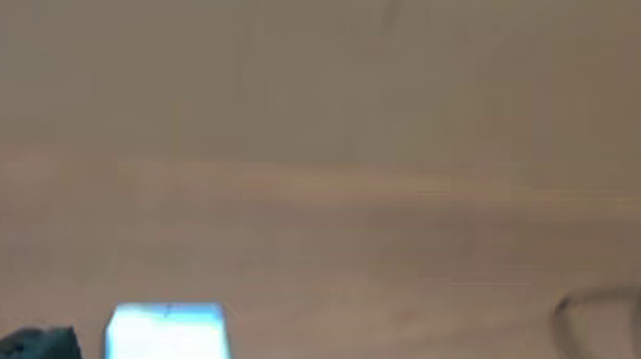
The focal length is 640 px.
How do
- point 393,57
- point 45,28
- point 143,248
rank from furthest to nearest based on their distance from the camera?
point 393,57
point 45,28
point 143,248

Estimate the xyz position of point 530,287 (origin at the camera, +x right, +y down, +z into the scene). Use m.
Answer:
(0.207, 0.107, 0.618)

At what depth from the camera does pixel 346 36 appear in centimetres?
67.2

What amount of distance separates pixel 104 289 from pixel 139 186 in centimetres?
14.8

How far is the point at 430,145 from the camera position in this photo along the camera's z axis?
772mm

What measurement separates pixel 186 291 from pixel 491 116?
44.8cm

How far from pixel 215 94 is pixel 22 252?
25.0cm

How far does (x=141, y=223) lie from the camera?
1.841 ft

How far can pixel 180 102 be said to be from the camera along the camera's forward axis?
0.659 metres

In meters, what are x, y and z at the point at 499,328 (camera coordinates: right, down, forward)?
(0.156, 0.130, 0.551)

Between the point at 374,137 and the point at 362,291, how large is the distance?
243 millimetres

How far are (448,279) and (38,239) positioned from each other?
35.3 centimetres

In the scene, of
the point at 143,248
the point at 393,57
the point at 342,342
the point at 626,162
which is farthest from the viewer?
the point at 626,162

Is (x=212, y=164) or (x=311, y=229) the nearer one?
(x=311, y=229)

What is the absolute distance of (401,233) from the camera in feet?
2.137

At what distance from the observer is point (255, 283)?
527 mm

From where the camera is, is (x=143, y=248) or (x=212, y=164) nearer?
(x=143, y=248)

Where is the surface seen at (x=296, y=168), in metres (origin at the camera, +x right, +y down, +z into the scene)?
(-0.026, -0.013, 0.714)

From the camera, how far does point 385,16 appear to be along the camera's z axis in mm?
673

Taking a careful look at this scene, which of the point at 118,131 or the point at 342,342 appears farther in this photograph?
the point at 118,131

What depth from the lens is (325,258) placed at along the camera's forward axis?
0.582 metres

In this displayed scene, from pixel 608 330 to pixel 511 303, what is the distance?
0.097m

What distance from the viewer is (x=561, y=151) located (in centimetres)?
83.4
